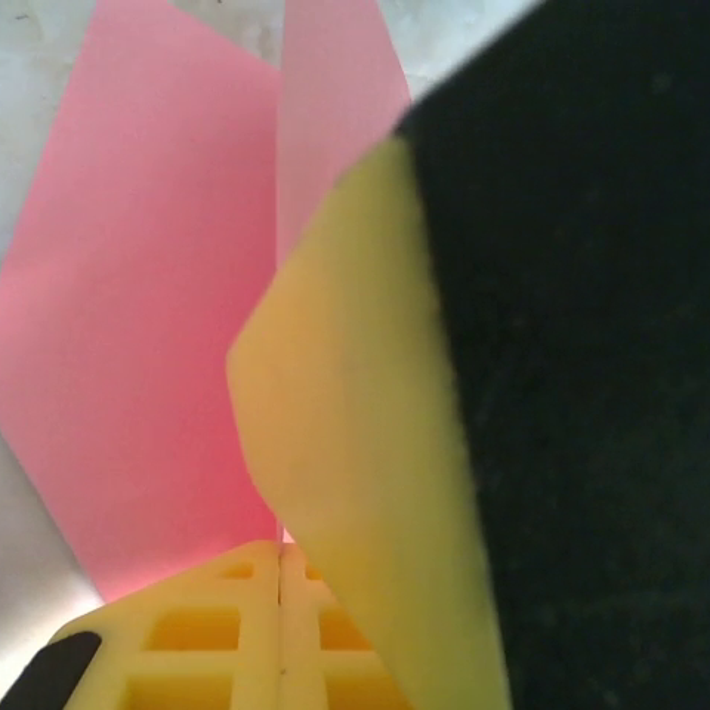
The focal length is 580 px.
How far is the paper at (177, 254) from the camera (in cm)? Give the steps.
True size ≈ 13.3 cm
Opposite edges: (87, 573), (236, 48)
Size in pixels = sqrt((236 - 87)^2 + (573 - 48)^2) = 546 px
Distance = focal length * true size / size in pixels = 580 * 13.3 / 546 = 14.1 cm
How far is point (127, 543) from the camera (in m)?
0.13
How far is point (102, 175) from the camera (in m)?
0.13
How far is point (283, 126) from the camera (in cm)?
15.5
